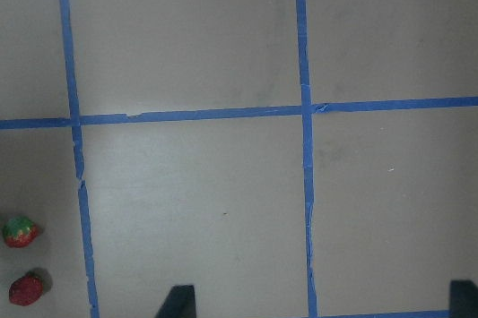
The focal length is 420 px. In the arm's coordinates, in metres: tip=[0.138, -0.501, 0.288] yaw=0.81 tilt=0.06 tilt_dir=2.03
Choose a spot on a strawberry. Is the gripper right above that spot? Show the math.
Strawberry: at (19, 233)
Going straight down, the gripper lands at: (297, 183)
Error right in the picture ≈ -0.290 m
Error up in the picture ≈ -0.044 m
Picture right, in the arm's axes = (cos(yaw), sin(yaw)) = (cos(0.81), sin(0.81)) = (0.689, 0.724)
Picture up, in the arm's axes = (-sin(yaw), cos(yaw)) = (-0.724, 0.689)
Move = error right × picture right + error up × picture up = -0.290 × (0.689, 0.724) + (-0.044) × (-0.724, 0.689) = (-0.168, -0.240) m
New position = tip + move = (0.138, -0.501) + (-0.168, -0.240) = (-0.030, -0.741) m
Length of the move = √((-0.168)² + (-0.240)²) = 0.293 m
Lined up (within 0.02 m)? 0.293 ≥ 0.02, so no
